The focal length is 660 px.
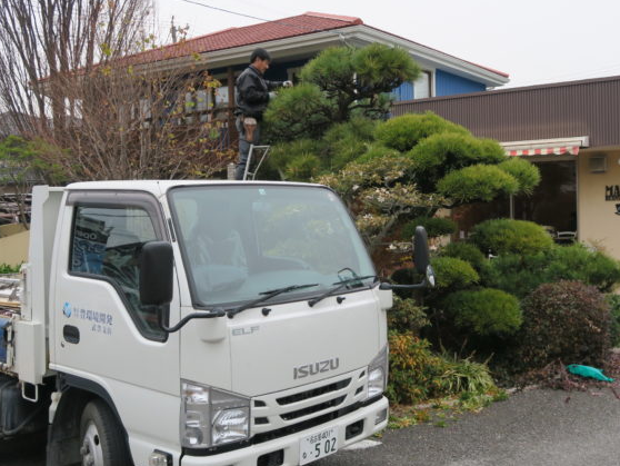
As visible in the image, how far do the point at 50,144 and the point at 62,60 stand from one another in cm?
247

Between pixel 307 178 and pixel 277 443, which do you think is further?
pixel 307 178

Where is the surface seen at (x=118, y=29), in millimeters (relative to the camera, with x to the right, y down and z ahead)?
(-3877, -4114, 13414)

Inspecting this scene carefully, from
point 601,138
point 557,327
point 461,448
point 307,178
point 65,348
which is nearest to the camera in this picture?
point 65,348

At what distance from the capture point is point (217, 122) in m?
12.7

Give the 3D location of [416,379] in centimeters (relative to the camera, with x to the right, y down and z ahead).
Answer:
(104, 144, 649)

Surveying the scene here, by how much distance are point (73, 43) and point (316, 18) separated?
5.24 meters

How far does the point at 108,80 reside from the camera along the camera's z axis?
1169 centimetres

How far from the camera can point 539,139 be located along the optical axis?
11810mm

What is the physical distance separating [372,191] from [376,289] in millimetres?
2805

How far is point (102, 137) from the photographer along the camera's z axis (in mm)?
11438

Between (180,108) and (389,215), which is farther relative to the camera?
(180,108)

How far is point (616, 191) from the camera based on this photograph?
476 inches

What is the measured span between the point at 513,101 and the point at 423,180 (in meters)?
5.59

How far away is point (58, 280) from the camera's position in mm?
4316

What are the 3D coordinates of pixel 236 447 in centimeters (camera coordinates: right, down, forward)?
(-39, 114, 352)

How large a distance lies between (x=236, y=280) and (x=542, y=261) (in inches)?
209

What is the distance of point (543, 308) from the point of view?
23.1 ft

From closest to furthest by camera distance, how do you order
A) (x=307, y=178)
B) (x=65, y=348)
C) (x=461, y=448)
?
1. (x=65, y=348)
2. (x=461, y=448)
3. (x=307, y=178)

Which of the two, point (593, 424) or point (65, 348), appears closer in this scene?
point (65, 348)

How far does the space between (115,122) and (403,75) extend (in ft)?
17.3

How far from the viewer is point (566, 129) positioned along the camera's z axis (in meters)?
11.6

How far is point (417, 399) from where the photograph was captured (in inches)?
253
